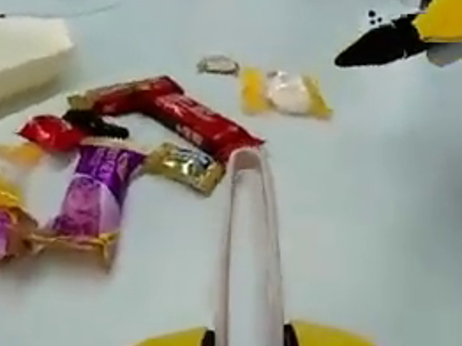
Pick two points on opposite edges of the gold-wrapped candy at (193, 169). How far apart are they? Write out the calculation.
Real size ≈ 4.3 cm
Edges: (148, 154), (220, 179)
Size in the image = √((220 − 148)² + (179 − 154)²) = 76 px
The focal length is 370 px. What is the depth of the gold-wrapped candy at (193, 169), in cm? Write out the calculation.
Distance from the camera = focal length × real size / size in the image = 370 × 4.3 / 76 = 20.9 cm
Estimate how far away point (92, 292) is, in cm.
13.4
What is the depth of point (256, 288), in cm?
14.9
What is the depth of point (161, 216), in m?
0.179
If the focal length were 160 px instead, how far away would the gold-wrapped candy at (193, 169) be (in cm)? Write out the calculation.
Distance from the camera = focal length × real size / size in the image = 160 × 4.3 / 76 = 9.1 cm
